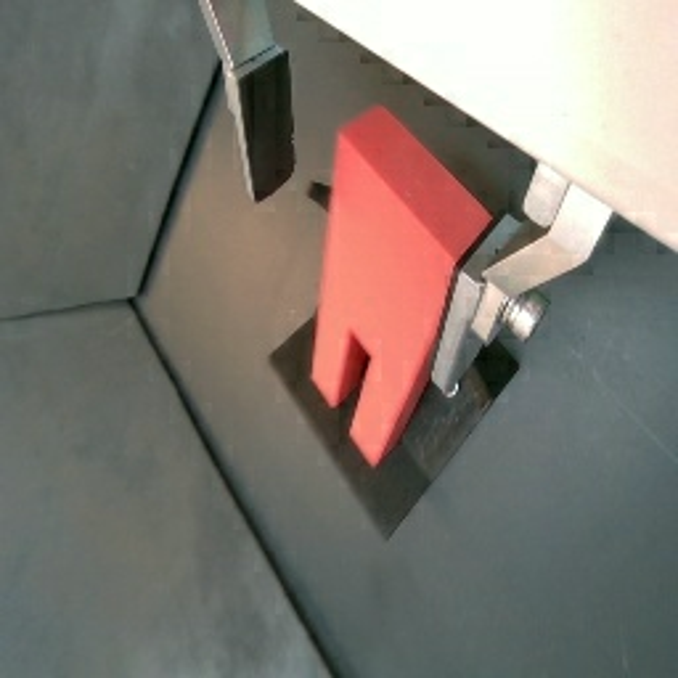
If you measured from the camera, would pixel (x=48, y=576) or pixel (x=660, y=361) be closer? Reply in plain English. Pixel (x=660, y=361) is closer.
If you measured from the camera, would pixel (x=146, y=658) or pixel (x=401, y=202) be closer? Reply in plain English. Pixel (x=401, y=202) is closer.
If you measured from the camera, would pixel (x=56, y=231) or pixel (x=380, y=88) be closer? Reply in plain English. Pixel (x=380, y=88) is closer.
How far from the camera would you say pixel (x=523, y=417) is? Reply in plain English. Its depth is about 0.237 meters.
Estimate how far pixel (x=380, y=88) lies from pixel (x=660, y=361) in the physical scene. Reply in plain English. 0.196 meters or so.
